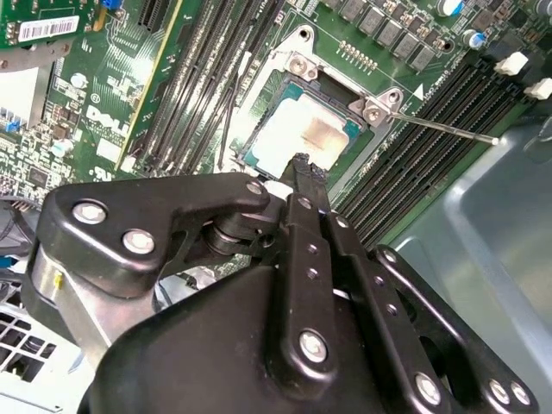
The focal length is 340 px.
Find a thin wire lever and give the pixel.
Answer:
[440,128]

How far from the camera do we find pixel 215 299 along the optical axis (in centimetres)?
7.0

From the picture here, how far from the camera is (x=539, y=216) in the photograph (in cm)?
14.8

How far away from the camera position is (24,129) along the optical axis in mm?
204

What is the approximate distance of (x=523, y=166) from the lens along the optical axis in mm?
170

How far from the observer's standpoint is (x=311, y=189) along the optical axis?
0.142 meters

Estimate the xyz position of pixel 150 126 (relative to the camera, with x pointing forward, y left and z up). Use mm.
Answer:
(189, 69, 44)

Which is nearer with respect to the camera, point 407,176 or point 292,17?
point 292,17

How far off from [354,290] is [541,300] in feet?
0.293

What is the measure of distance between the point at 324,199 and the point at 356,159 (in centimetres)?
6.7

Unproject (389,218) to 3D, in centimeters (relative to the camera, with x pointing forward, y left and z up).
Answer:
(21.6, -7.2, -0.8)

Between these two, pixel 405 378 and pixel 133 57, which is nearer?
pixel 405 378

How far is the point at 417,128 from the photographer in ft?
0.596

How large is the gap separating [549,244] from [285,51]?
145 mm

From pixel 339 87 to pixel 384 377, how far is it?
0.145 m

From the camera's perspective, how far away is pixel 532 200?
6.12 inches

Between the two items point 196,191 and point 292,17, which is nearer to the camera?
point 196,191

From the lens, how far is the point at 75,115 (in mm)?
196
